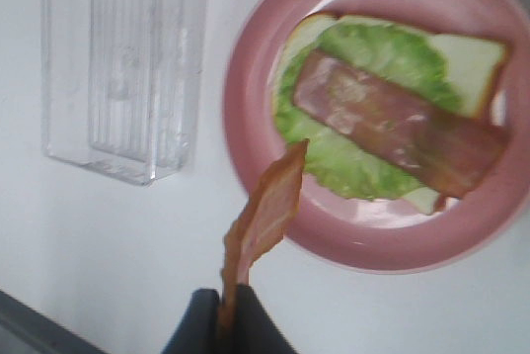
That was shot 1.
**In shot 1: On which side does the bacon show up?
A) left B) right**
B

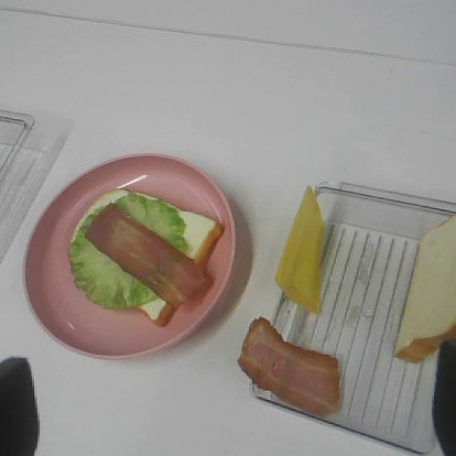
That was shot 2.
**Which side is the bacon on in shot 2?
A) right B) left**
A

